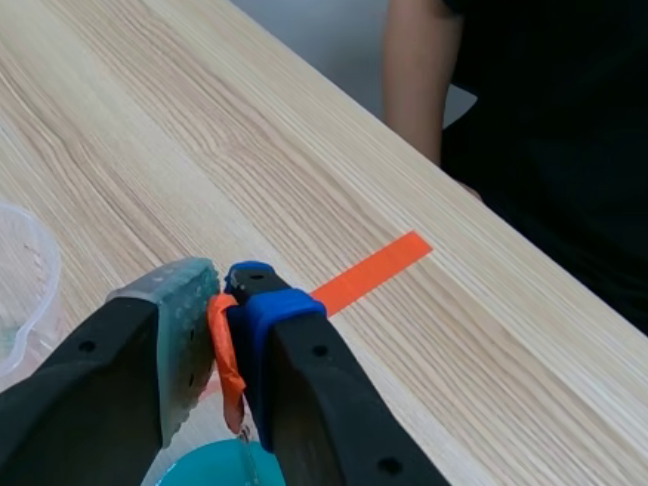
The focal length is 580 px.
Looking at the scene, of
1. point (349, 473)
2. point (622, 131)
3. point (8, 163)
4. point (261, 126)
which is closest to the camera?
point (349, 473)

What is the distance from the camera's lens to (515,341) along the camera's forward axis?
35.9 cm

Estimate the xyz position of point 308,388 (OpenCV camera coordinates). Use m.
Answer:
(-0.002, 0.020, 0.080)

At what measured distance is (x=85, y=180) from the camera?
381 millimetres

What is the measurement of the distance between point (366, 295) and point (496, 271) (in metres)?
0.094

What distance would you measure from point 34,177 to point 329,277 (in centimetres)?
20.8

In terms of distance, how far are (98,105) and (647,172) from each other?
0.460m

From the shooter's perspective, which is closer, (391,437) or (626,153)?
(391,437)

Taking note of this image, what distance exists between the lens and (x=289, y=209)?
0.395 metres

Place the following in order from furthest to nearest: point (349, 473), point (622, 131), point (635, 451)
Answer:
point (622, 131) → point (635, 451) → point (349, 473)

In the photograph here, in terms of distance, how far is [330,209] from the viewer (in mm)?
402

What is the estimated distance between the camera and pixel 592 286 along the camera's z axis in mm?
557

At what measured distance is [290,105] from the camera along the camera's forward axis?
1.534 feet

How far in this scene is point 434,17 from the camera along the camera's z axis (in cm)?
62.2

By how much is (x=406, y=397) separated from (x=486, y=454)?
0.164ft

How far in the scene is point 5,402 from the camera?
2.70 inches

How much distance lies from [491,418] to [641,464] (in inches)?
3.28

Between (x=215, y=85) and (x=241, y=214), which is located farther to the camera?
(x=215, y=85)

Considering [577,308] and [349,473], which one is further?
[577,308]

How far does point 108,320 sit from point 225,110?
37.8 centimetres

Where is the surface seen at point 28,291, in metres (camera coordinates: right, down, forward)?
(-0.155, 0.025, 0.291)

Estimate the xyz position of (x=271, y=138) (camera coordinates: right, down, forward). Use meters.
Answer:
(-0.040, -0.078, 0.439)

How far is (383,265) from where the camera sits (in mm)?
378
